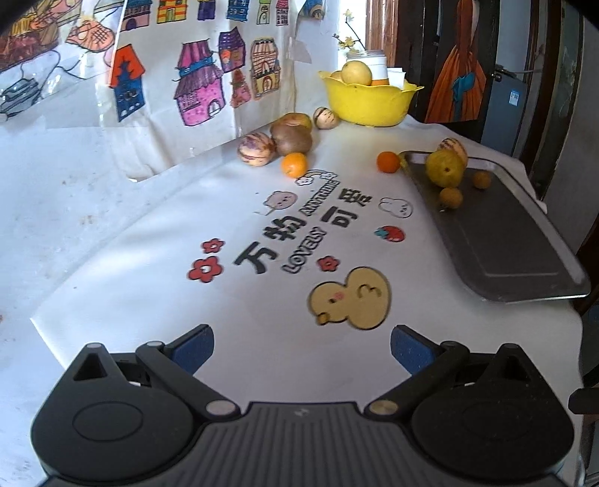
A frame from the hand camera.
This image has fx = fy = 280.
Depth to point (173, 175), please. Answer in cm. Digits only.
31.2
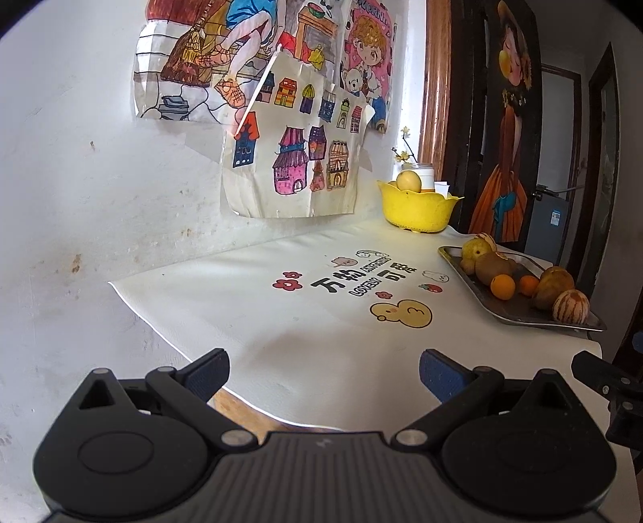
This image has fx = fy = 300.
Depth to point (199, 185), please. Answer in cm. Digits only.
34.1
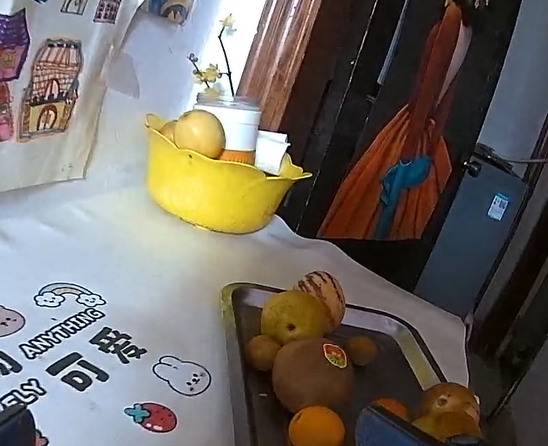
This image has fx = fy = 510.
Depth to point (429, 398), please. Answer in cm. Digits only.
34.7
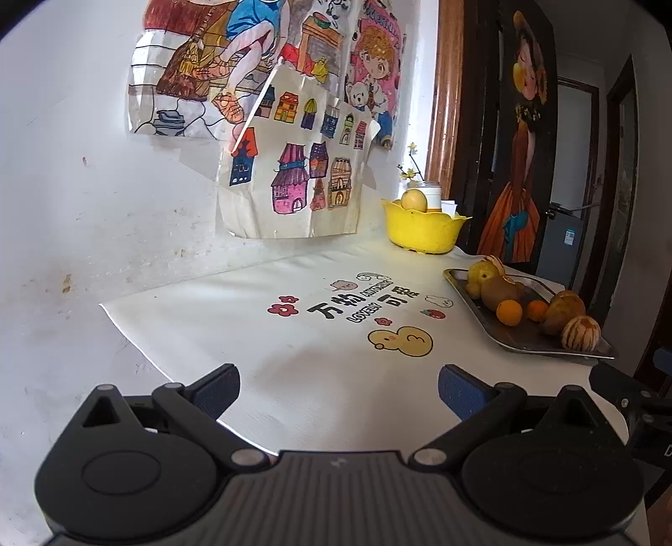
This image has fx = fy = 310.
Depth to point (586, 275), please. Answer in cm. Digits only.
193.4
